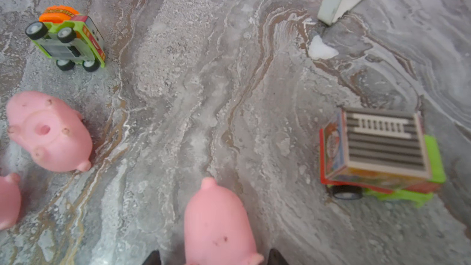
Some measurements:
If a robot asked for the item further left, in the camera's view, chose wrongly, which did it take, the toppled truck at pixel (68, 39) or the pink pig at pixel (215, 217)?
the pink pig
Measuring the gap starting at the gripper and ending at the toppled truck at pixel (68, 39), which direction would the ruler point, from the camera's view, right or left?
left
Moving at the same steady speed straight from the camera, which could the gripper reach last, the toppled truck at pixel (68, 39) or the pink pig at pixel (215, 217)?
the toppled truck
